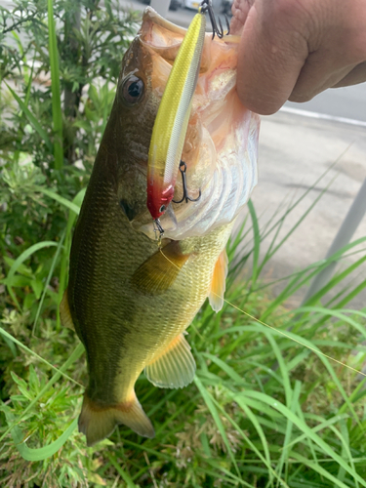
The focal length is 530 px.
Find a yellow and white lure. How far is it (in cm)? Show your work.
Pixel: (175, 117)
Edges: (159, 228), (202, 2)
Apparent size = sqrt((202 - 159)^2 + (228 - 2)^2) = 230 px
True size: about 10.3 cm
Distance = focal length * true size / apparent size = 530 * 10.3 / 230 = 23.7 cm
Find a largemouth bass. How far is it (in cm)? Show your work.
Pixel: (122, 236)
Edges: (101, 438), (207, 34)
Apparent size = sqrt((207 - 101)^2 + (438 - 34)^2) = 418 px
True size: about 27.9 cm
Distance = focal length * true size / apparent size = 530 * 27.9 / 418 = 35.4 cm
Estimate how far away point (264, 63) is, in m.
0.264
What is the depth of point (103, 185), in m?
0.338
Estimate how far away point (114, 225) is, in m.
0.348
